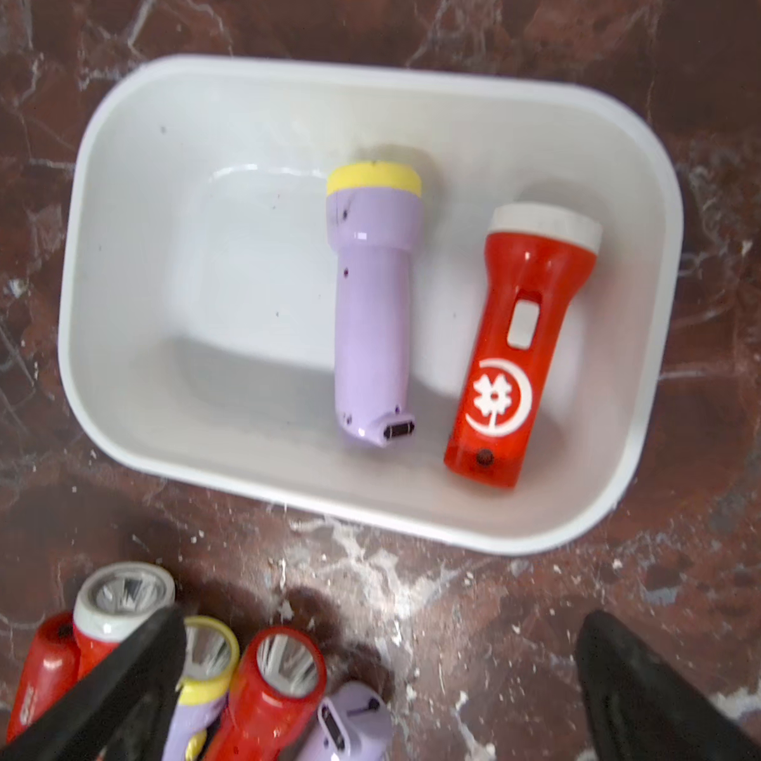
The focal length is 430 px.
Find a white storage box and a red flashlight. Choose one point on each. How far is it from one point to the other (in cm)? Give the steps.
White storage box: pixel (195, 339), depth ~ 24.9 cm
Red flashlight: pixel (541, 244), depth ~ 17.5 cm
Difference in the image plane ~ 17.5 cm
Depth difference = 24.9 - 17.5 = 7.4 cm
Total distance = sqrt(difference in the image plane**2 + depth difference**2) = sqrt(17.5**2 + 7.4**2) = 19.0 cm
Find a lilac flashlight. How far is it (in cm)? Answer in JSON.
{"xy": [376, 188], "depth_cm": 19.0}
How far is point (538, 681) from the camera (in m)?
0.231
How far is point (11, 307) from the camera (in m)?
0.271
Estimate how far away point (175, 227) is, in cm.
24.2
